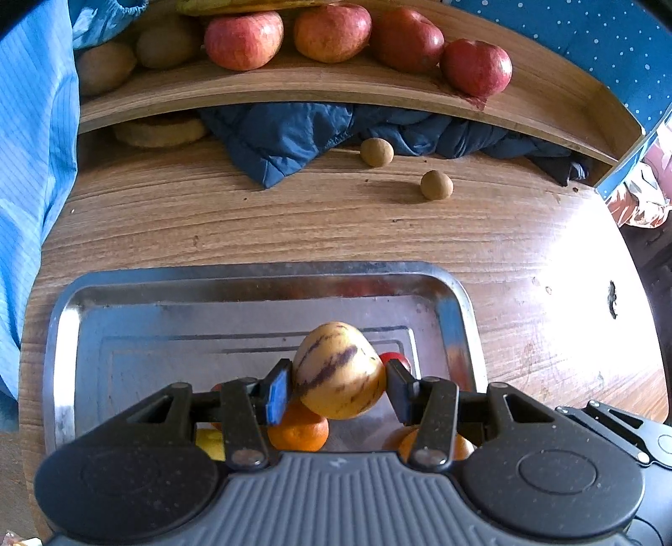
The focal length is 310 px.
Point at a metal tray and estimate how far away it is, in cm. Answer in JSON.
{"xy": [260, 273], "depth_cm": 19.1}
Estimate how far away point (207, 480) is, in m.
0.049
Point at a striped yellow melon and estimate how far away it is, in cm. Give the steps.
Pixel: (338, 369)
Opposite edges: (295, 354), (383, 392)
Apparent size = √((383 − 295)² + (392 − 354)²) = 96 px
Actual size ≈ 4.2 cm
Depth = focal length × actual size ÷ apparent size = 310 × 4.2 ÷ 96 = 13.6 cm
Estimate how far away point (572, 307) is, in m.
0.241
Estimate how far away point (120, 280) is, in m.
0.172
